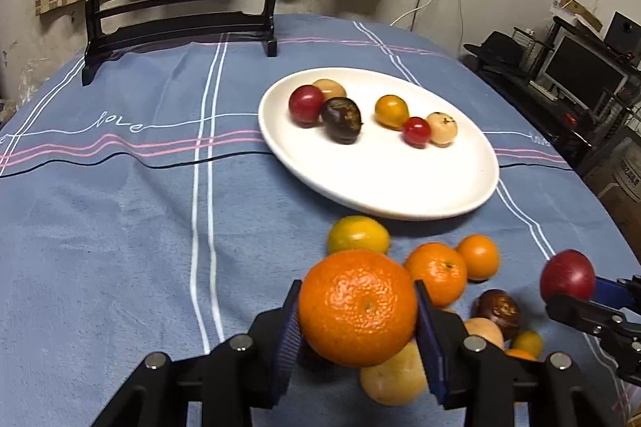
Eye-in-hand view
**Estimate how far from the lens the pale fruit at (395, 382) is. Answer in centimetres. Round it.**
Approx. 13 cm

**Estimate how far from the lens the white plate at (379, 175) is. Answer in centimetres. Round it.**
Approx. 28 cm

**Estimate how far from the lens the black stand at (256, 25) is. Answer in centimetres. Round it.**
Approx. 44 cm

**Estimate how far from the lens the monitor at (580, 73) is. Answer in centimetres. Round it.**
Approx. 103 cm

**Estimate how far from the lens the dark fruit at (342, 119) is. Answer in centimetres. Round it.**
Approx. 28 cm

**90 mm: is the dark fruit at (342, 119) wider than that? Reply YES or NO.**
NO

